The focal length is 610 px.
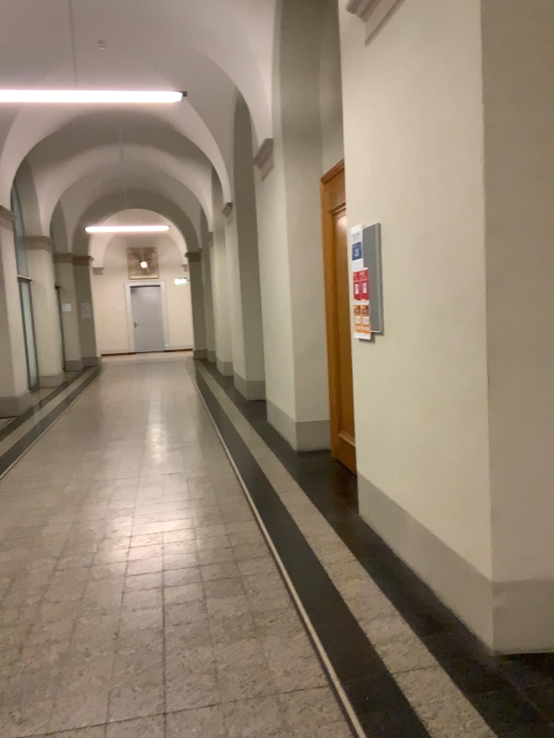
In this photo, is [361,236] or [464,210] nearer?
[464,210]

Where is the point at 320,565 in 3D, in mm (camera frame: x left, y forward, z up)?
(-240, 3289, -1103)

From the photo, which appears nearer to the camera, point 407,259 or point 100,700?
point 100,700

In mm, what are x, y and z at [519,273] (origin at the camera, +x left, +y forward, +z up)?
(-892, 2232, 319)

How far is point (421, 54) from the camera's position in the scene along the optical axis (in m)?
2.66

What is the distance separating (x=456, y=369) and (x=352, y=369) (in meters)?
1.56

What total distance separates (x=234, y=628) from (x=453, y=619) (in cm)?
95

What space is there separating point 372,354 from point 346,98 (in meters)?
1.58

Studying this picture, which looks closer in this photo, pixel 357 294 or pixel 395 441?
pixel 395 441

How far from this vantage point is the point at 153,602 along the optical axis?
9.70ft

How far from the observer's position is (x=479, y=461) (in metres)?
2.40

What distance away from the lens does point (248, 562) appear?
11.0ft

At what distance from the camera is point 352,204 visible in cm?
368

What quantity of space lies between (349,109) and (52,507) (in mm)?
3404

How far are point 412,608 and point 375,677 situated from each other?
56cm

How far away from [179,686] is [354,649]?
712 millimetres

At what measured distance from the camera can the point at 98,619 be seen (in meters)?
2.81

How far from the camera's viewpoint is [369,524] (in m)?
3.78

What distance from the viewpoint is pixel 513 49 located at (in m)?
2.20

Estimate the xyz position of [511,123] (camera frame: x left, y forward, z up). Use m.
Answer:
(-0.86, 2.22, 0.86)

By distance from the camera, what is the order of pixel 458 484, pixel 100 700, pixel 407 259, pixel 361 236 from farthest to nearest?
pixel 361 236 → pixel 407 259 → pixel 458 484 → pixel 100 700

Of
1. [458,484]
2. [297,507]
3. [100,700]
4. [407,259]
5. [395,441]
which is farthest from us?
[297,507]

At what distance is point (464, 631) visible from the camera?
2.54 meters
